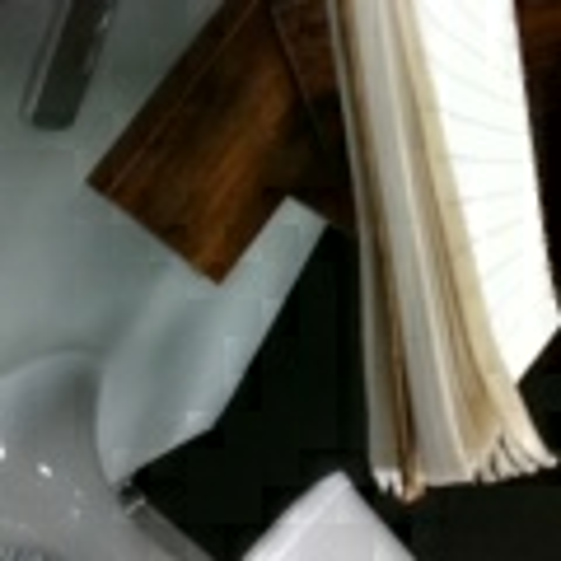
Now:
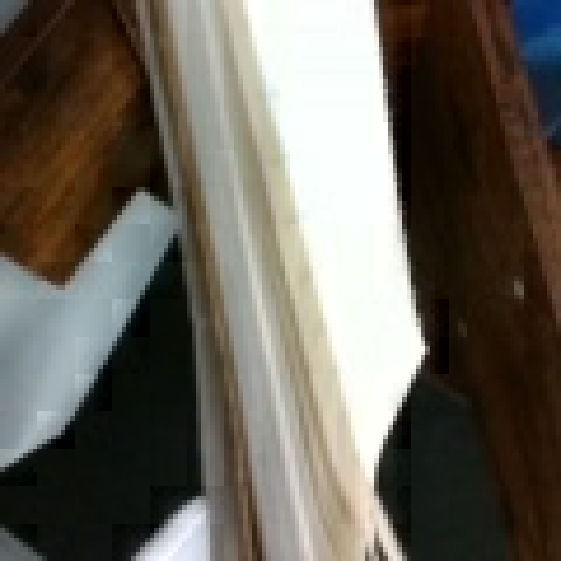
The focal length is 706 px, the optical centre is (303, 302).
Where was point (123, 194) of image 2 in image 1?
[273, 197]
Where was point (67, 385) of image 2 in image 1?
[218, 381]
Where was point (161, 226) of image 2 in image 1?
[307, 231]
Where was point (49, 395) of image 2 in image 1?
[203, 387]
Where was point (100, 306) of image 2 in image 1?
[249, 307]
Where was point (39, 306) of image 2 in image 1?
[199, 302]
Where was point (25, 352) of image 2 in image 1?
[186, 345]
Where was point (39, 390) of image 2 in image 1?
[195, 382]
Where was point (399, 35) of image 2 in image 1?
[539, 38]
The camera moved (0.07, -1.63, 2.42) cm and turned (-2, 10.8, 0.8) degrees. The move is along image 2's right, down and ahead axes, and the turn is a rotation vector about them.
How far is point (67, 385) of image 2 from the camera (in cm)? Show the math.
Same point in image 1: (218, 381)
Lens distortion: small
With the camera's turn undone = (218, 381) rotated by (2, -10.8, -0.8) degrees = (80, 361)
Disparity in y = 361 - 385 = -24 px
Pixels from centre = 361 - 302 = 59 px
Depth = (focal length * move down - pixels from centre * move ahead) / disparity = (706 * (-1.63) - 59 * 2.42) / (-24) = (-1150.78 - 142.78) / (-24) = -1293.56 / (-24) = 53.9 cm
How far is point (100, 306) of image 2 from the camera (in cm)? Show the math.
Same point in image 1: (249, 307)
Lens distortion: small
With the camera's turn undone = (249, 307) rotated by (2, -10.8, -0.8) degrees = (111, 284)
Disparity in y = 284 - 306 = -22 px
Pixels from centre = 284 - 302 = -18 px
Depth = (focal length * move down - pixels from centre * move ahead) / disparity = (706 * (-1.63) - (-18) * 2.42) / (-22) = (-1150.78 - (-43.56)) / (-22) = -1107.22 / (-22) = 50.3 cm
